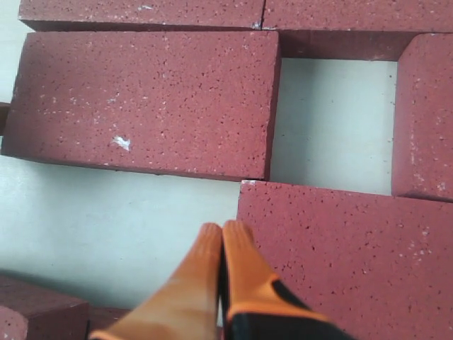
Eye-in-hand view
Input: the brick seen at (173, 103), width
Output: Probably around 11.9 centimeters.
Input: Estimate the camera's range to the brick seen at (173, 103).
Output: About 28.6 centimeters from the camera.
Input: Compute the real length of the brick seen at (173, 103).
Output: Around 23.7 centimeters, longest side.
